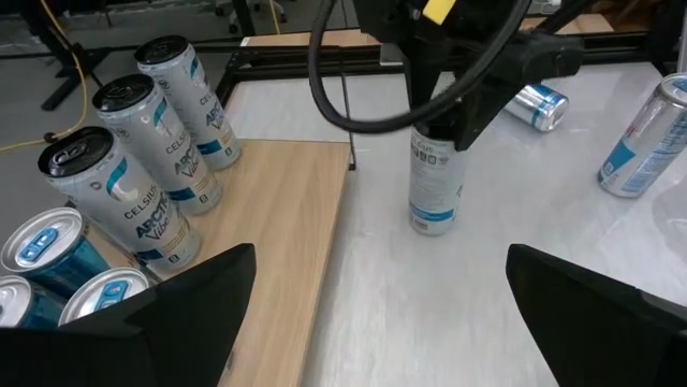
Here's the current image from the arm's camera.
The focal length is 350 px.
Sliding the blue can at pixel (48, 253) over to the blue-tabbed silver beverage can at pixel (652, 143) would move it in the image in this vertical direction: up.
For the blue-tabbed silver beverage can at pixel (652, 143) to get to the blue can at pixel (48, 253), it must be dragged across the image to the left.
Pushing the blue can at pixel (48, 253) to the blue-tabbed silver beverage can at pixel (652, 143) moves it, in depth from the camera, farther
